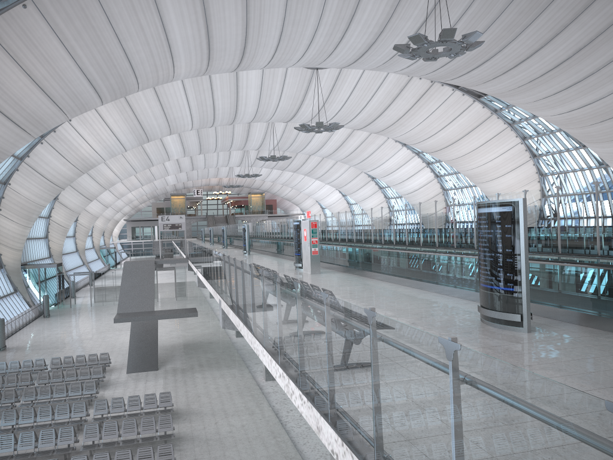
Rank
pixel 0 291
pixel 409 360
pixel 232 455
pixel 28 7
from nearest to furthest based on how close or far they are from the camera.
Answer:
pixel 409 360
pixel 232 455
pixel 28 7
pixel 0 291

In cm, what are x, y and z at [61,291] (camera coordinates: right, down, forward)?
(-2227, 557, 4822)

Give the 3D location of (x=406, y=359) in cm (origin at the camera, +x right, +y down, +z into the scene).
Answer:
(53, 69, 283)

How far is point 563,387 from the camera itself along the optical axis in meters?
1.71

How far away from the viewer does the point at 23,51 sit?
2295cm

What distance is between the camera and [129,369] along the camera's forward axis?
25240 mm

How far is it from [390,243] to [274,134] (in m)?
47.9

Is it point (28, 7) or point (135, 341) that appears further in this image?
point (135, 341)

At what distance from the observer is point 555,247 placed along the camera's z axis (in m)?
10.5

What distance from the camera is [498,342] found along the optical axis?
687 cm

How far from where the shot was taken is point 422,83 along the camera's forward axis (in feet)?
149

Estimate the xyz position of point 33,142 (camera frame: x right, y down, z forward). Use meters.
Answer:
(-20.09, -6.45, 39.04)

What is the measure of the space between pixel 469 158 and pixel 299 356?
5156 centimetres

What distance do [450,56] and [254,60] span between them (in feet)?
38.9

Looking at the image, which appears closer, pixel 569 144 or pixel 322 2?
pixel 322 2

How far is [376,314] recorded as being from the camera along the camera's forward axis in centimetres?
321

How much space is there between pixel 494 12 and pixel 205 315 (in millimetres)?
28528

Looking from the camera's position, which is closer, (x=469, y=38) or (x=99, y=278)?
(x=469, y=38)

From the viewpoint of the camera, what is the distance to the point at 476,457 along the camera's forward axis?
7.28 ft

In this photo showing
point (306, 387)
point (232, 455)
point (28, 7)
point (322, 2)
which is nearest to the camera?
point (306, 387)

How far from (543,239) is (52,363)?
74.3ft

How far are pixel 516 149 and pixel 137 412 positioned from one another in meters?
43.3

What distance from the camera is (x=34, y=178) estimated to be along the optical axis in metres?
41.4
